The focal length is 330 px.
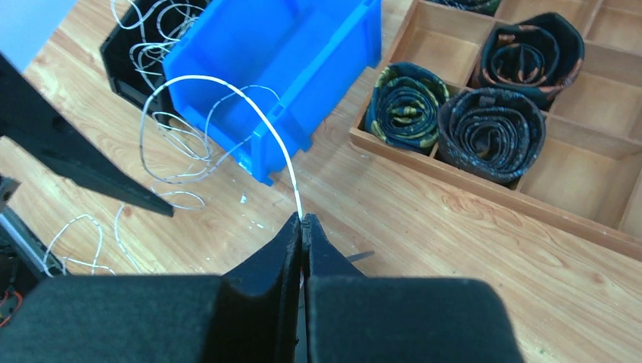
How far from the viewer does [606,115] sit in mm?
338

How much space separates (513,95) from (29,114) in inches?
13.95

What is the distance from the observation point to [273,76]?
438mm

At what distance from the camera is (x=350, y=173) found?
39.0 cm

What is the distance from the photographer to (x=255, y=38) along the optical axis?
0.41 m

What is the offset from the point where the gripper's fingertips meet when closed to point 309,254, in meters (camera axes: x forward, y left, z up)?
(-0.053, -0.003, -0.003)

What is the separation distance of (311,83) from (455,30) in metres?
0.20

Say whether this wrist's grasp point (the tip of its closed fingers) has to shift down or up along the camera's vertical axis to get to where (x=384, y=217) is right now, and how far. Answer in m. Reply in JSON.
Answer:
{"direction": "down", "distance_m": 0.023}

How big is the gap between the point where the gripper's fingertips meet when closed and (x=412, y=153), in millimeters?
212

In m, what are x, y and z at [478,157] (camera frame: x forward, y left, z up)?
(0.325, -0.160, 0.022)

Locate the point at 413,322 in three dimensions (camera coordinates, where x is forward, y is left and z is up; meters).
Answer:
(0.031, -0.009, -0.014)

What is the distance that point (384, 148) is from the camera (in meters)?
0.34

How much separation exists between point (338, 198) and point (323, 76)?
0.14 meters

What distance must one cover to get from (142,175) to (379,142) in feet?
1.09

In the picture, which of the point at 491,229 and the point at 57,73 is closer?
the point at 491,229

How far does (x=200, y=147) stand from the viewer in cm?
44.3

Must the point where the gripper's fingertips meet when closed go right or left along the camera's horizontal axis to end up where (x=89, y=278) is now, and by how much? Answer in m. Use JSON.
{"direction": "left", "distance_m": 0.018}

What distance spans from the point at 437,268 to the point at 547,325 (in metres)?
0.11

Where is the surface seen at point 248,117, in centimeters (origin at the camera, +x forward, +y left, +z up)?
(43.3, 9.2, 8.2)

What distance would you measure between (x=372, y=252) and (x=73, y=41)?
59.6 centimetres

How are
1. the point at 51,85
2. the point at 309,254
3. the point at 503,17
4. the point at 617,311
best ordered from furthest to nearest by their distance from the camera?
the point at 51,85, the point at 503,17, the point at 617,311, the point at 309,254

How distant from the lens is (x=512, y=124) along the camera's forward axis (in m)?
0.32

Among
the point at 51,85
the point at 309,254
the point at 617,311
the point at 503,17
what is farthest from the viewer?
the point at 51,85

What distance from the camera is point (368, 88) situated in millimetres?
407

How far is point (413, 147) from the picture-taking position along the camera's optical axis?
0.33m

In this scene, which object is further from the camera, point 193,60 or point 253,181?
point 253,181

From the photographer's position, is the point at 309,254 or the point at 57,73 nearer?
the point at 309,254
